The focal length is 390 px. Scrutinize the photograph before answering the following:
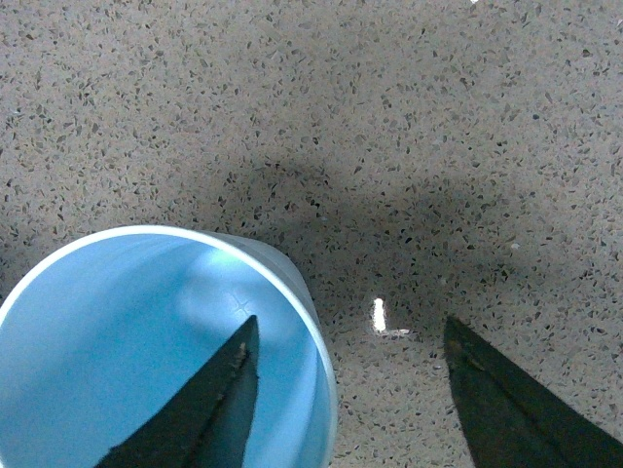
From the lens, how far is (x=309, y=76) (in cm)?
15.3

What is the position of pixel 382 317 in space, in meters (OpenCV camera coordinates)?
(0.029, 0.032, 0.159)

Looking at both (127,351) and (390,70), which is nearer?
(127,351)

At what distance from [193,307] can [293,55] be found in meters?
0.110

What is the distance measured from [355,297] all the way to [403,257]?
1.00 inches

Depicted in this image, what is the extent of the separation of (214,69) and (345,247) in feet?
0.290

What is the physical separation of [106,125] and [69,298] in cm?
9.1

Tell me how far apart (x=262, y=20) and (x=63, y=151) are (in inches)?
3.84

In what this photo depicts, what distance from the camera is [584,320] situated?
0.157m

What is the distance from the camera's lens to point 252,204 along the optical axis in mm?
158

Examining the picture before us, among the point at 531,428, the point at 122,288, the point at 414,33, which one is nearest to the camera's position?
the point at 531,428

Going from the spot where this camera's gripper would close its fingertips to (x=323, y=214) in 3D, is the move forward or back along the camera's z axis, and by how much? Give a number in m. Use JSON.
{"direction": "forward", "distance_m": 0.057}

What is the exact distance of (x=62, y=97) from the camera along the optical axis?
15.8 centimetres

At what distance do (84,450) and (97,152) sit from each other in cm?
11.3

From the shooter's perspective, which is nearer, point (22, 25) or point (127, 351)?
point (127, 351)

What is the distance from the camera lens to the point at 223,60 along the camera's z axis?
0.506 feet

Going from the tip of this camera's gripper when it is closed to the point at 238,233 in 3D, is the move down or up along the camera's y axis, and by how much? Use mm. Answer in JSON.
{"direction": "up", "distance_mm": 25}

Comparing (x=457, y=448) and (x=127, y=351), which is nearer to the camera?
(x=127, y=351)

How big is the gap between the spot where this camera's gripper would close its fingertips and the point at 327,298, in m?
0.059

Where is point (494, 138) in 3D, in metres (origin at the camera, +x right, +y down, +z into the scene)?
(0.072, -0.039, 0.152)

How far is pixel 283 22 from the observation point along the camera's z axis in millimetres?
152

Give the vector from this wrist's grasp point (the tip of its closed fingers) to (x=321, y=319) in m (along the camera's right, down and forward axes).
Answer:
(-0.004, 0.011, 0.060)

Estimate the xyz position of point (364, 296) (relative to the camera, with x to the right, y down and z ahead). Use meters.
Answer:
(0.021, 0.024, 0.159)

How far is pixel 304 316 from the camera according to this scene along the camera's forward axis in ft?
0.257

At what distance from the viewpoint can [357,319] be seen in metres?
0.160

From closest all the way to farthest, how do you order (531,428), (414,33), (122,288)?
(531,428) < (122,288) < (414,33)

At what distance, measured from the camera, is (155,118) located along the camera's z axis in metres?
0.157
